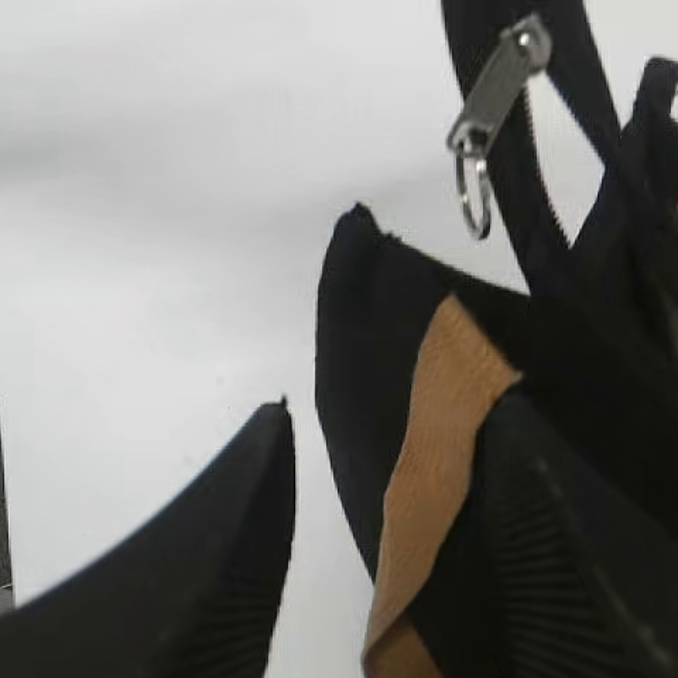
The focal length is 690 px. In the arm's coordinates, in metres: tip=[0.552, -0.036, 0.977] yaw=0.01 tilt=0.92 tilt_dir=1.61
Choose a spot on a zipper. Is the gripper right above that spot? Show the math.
Zipper: pixel (497, 88)
Where the gripper would land: (398, 590)
Offset right in the picture: about 0.023 m
Offset up in the picture: about 0.074 m
Picture right, in the arm's axes = (cos(yaw), sin(yaw)) = (cos(0.01), sin(0.01)) = (1.000, 0.010)
Picture up, in the arm's axes = (-sin(yaw), cos(yaw)) = (-0.010, 1.000)
Move = offset right * picture right + offset up * picture up = 0.023 * (1.000, 0.010) + 0.074 * (-0.010, 1.000) = (0.022, 0.074) m
Target = tip + move = (0.552, -0.036) + (0.022, 0.074) = (0.574, 0.038) m
Length of the move = sqrt(0.022^2 + 0.074^2) = 0.077 m
Lined up (within 0.02 m)? 0.077 >= 0.02, so no
